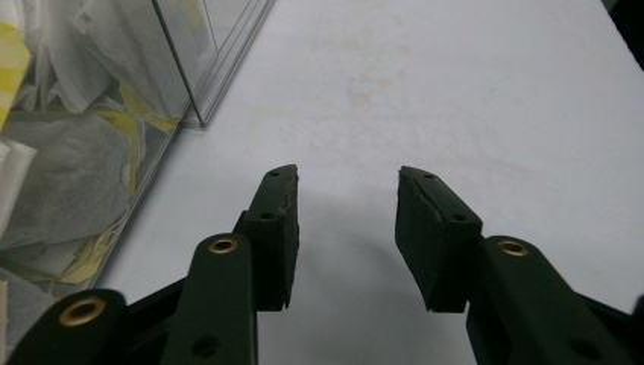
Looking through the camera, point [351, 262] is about 12 cm away.
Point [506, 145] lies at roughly 15 cm from the camera.
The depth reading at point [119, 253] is 12 cm.
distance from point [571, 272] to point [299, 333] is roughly 10 cm
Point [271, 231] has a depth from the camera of 7 cm.
